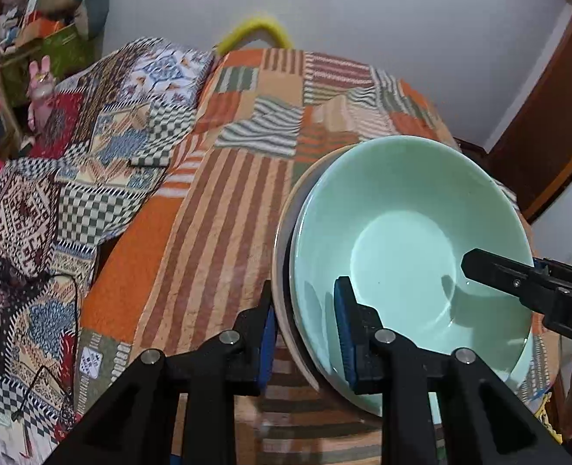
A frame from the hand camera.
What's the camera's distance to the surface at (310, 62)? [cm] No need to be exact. approx. 65 centimetres
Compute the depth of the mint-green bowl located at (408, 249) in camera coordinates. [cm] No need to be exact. approx. 15 centimetres
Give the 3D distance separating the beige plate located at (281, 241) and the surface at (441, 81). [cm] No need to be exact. approx. 197 centimetres
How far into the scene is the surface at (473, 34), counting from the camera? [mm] approx. 1054 millimetres
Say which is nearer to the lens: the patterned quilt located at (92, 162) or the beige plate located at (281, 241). the beige plate
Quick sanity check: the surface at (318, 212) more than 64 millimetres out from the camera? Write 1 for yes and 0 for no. 1
